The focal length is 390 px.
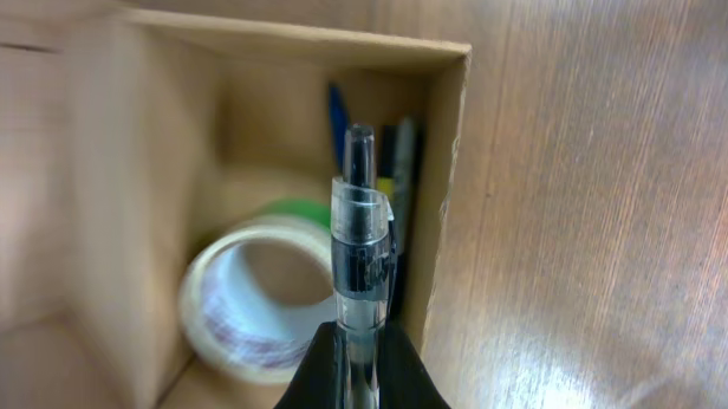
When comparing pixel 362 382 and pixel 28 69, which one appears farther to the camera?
pixel 28 69

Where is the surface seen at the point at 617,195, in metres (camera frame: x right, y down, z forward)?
(0.177, -0.006, 0.264)

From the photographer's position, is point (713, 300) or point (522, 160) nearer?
point (522, 160)

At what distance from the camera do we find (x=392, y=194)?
0.250 m

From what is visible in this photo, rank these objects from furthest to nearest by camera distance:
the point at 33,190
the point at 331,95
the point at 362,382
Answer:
1. the point at 33,190
2. the point at 331,95
3. the point at 362,382

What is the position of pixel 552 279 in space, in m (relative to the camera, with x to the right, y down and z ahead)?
(0.139, 0.055, 0.280)

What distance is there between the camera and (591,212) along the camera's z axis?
0.879ft

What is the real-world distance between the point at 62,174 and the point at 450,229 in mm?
278

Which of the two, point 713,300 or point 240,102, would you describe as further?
point 713,300

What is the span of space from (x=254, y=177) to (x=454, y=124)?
0.154 metres

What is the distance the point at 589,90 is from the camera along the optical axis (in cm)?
24.9

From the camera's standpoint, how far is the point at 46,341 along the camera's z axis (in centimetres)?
30.3

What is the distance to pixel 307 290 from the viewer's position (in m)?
0.285

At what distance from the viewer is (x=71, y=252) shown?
0.932 ft

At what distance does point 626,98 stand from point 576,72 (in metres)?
0.039

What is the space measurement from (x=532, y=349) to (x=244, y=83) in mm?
287

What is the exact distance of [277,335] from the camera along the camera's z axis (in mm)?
255

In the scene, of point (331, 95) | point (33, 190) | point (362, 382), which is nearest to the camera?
point (362, 382)

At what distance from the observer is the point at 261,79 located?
0.824 feet

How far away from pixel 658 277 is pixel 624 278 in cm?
2.6

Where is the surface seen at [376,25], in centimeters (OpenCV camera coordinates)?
(0.8, -11.3, 24.3)

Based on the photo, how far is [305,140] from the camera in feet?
0.851

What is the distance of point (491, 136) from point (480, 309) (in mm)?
128
